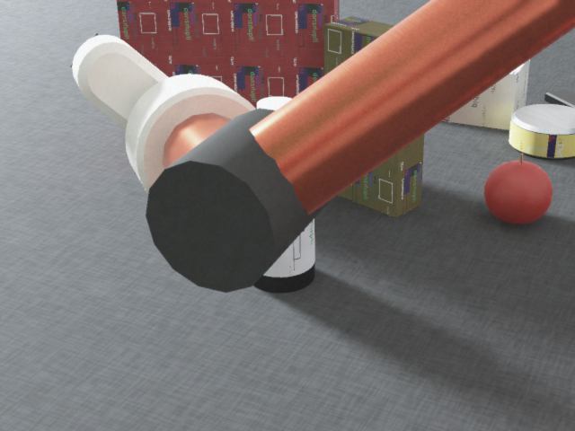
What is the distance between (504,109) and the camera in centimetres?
103.0

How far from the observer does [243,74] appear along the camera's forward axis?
2.910 ft

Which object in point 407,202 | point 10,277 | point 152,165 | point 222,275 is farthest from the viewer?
point 407,202

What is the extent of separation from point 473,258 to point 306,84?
0.24 metres

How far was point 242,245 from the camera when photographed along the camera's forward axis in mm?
346

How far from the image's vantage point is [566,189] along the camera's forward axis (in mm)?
897

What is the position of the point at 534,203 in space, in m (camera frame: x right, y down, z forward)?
(0.217, -0.011, 0.802)

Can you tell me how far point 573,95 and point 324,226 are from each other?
1.439 feet

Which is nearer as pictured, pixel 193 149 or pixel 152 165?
pixel 193 149

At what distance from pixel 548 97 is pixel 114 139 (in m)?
0.52

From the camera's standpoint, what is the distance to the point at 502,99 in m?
1.03

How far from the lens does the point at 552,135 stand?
0.94 m

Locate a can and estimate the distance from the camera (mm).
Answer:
[544, 131], 948 mm

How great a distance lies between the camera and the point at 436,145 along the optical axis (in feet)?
3.29

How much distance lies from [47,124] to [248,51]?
33.2 centimetres

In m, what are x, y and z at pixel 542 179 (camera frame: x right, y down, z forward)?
(0.225, -0.032, 0.807)

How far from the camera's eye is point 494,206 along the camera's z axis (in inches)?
32.17
